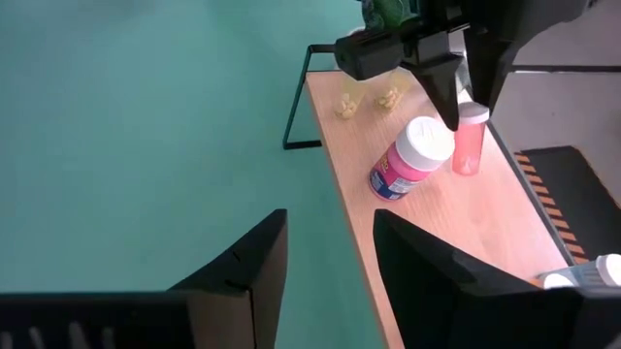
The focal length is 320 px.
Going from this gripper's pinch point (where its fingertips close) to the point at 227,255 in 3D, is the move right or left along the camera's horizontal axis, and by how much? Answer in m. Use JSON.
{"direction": "left", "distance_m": 0.029}

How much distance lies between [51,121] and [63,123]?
0.013 m

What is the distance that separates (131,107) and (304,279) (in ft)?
1.083

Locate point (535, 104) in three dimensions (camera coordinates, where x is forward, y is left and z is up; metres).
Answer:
(2.026, -1.468, 0.450)

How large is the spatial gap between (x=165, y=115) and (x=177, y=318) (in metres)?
0.457

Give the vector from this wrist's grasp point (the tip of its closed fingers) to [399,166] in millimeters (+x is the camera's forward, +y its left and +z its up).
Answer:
(129, -58, 24)

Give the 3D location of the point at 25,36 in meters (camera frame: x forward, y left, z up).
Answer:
(0.455, 0.408, 0.199)

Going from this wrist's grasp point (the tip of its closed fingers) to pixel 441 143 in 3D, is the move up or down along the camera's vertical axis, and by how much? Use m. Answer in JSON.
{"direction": "up", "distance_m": 0.039}

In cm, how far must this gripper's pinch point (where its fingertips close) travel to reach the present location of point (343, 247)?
30.8

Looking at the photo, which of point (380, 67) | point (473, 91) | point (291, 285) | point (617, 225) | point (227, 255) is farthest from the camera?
point (617, 225)

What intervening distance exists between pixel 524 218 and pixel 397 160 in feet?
0.541

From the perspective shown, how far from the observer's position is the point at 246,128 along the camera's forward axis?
0.461 metres

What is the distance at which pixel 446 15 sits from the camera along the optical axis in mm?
201

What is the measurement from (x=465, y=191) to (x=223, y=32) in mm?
457

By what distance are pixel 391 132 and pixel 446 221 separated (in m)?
0.101

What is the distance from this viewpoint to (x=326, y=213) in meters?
0.423

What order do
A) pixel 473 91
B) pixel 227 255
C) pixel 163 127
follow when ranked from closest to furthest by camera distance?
pixel 227 255, pixel 473 91, pixel 163 127

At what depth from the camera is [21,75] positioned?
42.5cm

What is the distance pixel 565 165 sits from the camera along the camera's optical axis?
1.802 meters

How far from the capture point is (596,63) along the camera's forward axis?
7.934 feet

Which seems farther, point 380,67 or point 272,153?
point 272,153

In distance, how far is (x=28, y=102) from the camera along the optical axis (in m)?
0.409

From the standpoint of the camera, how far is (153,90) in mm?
458

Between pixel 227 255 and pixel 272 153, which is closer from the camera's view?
pixel 227 255

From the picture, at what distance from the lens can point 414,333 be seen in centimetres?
7.9

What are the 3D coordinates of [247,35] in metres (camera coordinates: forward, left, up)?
(0.548, 0.104, 0.240)
